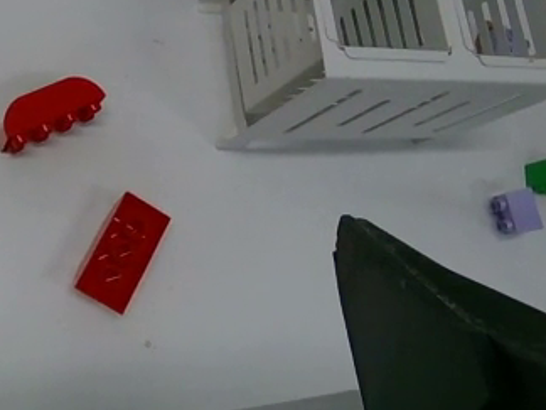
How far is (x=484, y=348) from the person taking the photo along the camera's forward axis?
3.22 inches

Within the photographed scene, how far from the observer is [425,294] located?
0.101 metres

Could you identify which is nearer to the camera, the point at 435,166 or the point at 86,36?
the point at 86,36

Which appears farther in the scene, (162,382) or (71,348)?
(162,382)

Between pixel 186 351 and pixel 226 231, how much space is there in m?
0.079

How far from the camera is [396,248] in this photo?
0.401ft

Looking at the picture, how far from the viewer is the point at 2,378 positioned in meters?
0.346

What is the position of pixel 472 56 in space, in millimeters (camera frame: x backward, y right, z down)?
(-380, 110, -83)

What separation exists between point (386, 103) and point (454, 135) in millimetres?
173

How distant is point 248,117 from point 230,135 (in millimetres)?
19

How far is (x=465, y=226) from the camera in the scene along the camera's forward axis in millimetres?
532

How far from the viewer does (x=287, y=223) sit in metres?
0.453

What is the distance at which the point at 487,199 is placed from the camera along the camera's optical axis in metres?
0.550

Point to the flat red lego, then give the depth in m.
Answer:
(123,250), 0.373 m

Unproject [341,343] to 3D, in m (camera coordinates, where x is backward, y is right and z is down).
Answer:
(-0.457, 0.043, 0.091)

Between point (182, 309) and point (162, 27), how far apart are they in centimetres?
18.5

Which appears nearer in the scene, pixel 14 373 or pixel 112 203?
pixel 14 373

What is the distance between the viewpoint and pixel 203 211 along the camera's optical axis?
42.4cm
